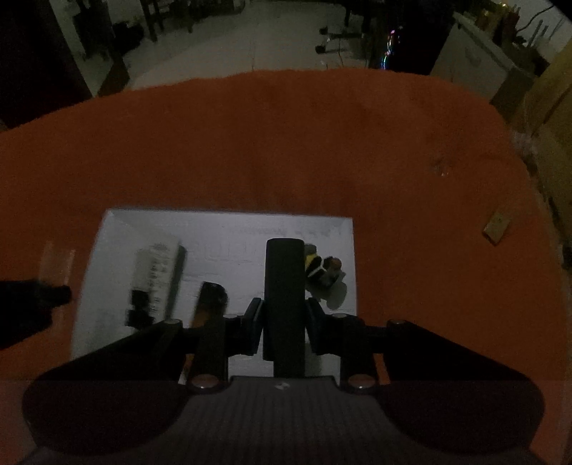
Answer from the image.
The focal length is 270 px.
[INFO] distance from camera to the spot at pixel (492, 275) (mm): 351
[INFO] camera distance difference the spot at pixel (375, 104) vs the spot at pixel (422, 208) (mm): 85
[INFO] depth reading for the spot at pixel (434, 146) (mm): 444
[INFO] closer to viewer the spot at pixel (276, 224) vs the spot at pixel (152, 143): spot at pixel (276, 224)
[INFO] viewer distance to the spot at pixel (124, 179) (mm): 396
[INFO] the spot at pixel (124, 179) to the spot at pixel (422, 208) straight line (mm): 505
